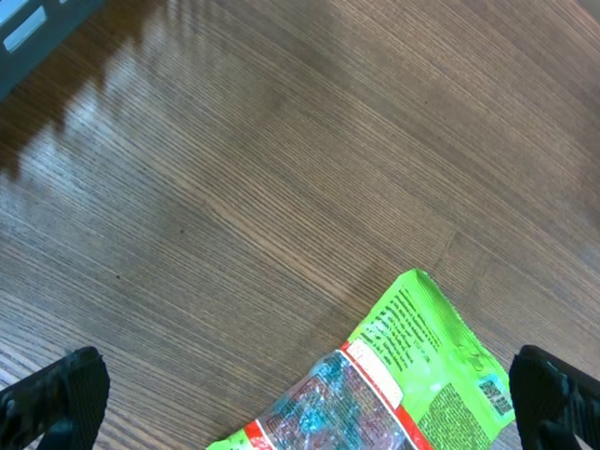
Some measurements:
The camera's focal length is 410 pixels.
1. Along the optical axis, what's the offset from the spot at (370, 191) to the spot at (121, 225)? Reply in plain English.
-49mm, approximately.
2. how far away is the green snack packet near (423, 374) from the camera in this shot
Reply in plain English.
I'd estimate 262mm.
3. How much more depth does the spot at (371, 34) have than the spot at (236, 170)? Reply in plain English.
47mm.
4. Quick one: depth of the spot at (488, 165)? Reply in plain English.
About 329mm from the camera.
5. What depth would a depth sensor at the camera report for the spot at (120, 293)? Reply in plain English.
Depth: 240mm.
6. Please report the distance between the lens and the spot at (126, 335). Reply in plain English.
I'd estimate 238mm.
